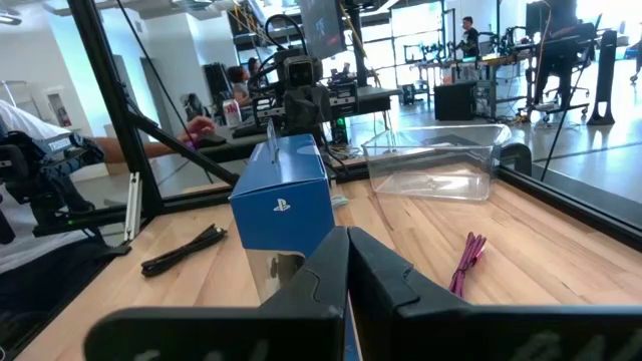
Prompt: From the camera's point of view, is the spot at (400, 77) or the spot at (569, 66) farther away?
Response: The spot at (400, 77)

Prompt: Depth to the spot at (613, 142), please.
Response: 9.9 feet

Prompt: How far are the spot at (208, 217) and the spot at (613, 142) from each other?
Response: 12.6 feet

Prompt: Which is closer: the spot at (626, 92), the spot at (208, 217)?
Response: The spot at (208, 217)

